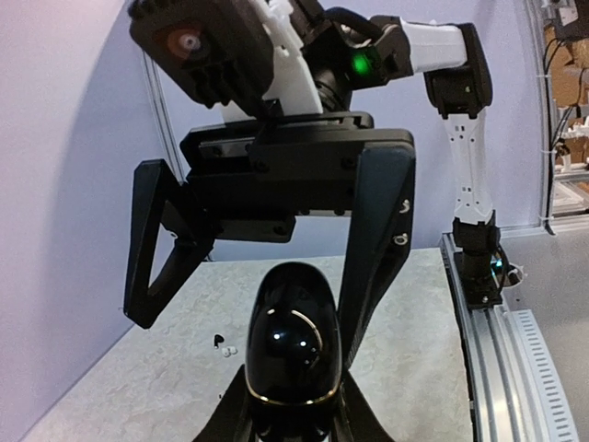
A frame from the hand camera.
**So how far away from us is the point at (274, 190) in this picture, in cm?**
About 16 cm.

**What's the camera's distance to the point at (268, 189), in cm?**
About 16 cm.

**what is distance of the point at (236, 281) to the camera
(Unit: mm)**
About 786 mm.

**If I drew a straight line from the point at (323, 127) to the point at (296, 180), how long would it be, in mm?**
About 32 mm.

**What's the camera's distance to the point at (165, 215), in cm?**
About 16 cm.

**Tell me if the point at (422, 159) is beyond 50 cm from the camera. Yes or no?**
Yes.

